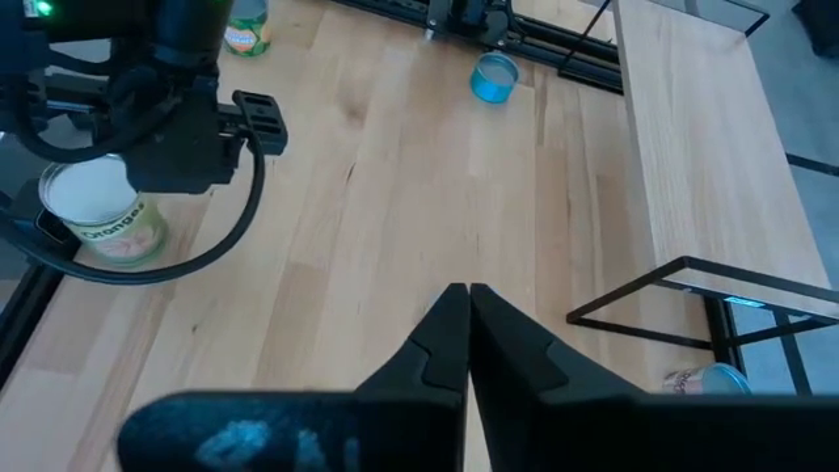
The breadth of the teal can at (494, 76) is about 6.1 centimeters.
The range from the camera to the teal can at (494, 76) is 59.3 centimeters.
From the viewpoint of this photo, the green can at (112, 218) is 32.5 centimeters away.
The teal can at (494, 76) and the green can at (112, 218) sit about 48.6 centimeters from each other.
